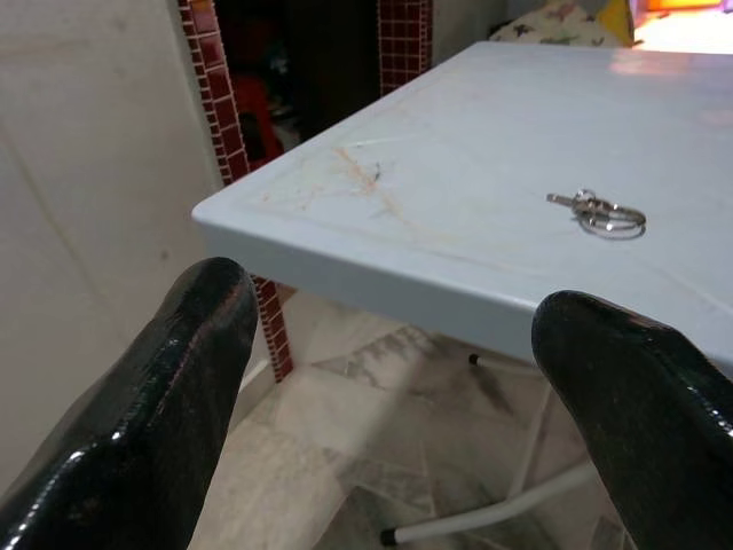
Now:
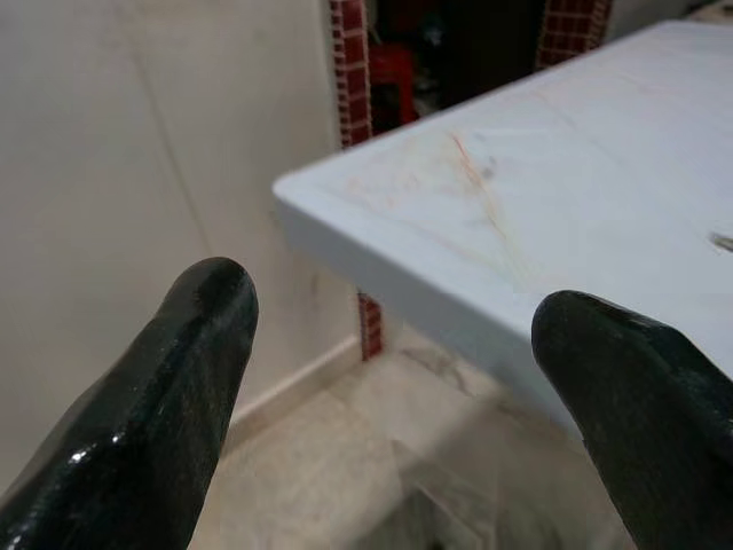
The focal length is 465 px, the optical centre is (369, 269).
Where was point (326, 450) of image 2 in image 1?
[260, 477]
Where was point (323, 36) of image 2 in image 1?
[186, 72]
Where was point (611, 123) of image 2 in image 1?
[459, 124]
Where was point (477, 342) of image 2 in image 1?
[405, 301]
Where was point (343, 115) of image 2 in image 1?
[217, 145]
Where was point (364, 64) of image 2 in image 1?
[230, 96]
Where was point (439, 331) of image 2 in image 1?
[372, 302]
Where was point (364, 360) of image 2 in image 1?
[278, 381]
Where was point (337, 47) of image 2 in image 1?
[201, 82]
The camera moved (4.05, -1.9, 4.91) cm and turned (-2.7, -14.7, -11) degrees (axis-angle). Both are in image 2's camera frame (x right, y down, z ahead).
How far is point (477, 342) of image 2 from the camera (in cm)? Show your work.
Same point in image 1: (405, 301)
Lens distortion: small
Without the rotation = (405, 301) rotated by (2.7, 14.7, 11) degrees = (524, 299)
Disparity in x = 524 - 477 = 47 px
Pixels from centre = 524 - 369 = 155 px
Depth = (focal length · move right - pixels from centre · move ahead) / disparity = (465 · 4.05 - 155 · 4.91) / 47 = (1883.25 - 761.05) / 47 = 1122.2 / 47 = 23.9 cm
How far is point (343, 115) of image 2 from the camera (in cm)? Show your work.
Same point in image 1: (217, 145)
Lens distortion: small
Without the rotation = (217, 145) rotated by (2.7, 14.7, 11) degrees = (367, 112)
Disparity in x = 367 - 343 = 24 px
Pixels from centre = 367 - 369 = -2 px
Depth = (focal length · move right - pixels from centre · move ahead) / disparity = (465 · 4.05 - (-2) · 4.91) / 24 = (1883.25 - (-9.82)) / 24 = 1893.07 / 24 = 78.9 cm
